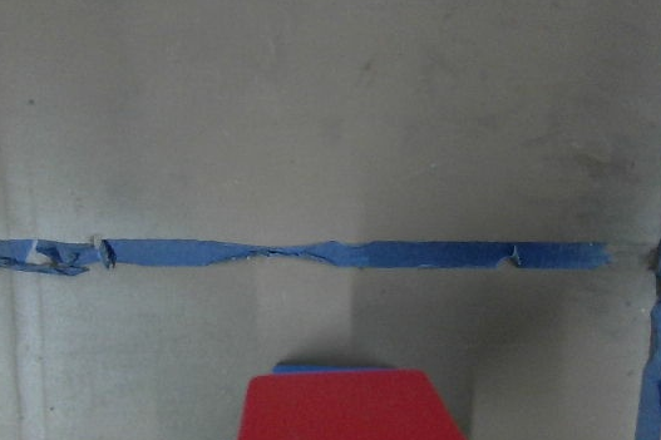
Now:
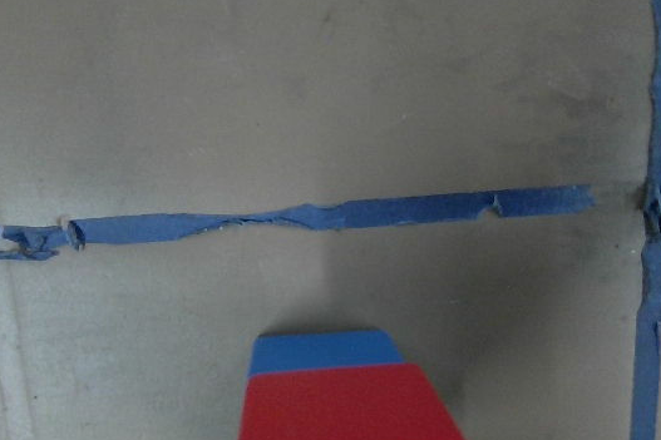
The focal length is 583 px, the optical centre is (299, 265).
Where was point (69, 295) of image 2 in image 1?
[95, 311]
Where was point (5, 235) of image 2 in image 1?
[38, 248]
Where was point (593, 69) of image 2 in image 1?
[617, 134]
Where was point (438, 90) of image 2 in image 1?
[467, 143]
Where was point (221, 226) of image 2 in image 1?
[248, 256]
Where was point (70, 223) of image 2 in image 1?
[103, 242]
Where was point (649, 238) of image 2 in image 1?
[659, 299]
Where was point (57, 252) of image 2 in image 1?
[87, 269]
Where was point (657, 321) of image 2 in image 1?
out of view
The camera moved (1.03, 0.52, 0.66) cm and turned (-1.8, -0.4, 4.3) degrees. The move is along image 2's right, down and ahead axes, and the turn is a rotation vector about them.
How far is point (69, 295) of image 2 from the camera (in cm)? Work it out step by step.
Match in image 1: (95, 311)
Lens distortion: small
With the camera's turn undone = (95, 311) rotated by (1.8, 0.4, -4.3) degrees = (103, 307)
Parallax in x = 103 − 69 = 34 px
Pixels from centre = 103 − 299 = -196 px
Depth = (focal length × move right − pixels from centre × move ahead) ÷ parallax = (583 × 1.03 − (-196) × 0.66) ÷ 34 = (600.49 − (-129.36)) ÷ 34 = 729.85 ÷ 34 = 21.5 cm
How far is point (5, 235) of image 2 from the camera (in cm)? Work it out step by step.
Match in image 1: (38, 248)
Lens distortion: small
With the camera's turn undone = (38, 248) rotated by (1.8, 0.4, -4.3) degrees = (41, 249)
Parallax in x = 41 − 5 = 36 px
Pixels from centre = 41 − 299 = -258 px
Depth = (focal length × move right − pixels from centre × move ahead) ÷ parallax = (583 × 1.03 − (-258) × 0.66) ÷ 36 = (600.49 − (-170.28)) ÷ 36 = 770.77 ÷ 36 = 21.4 cm
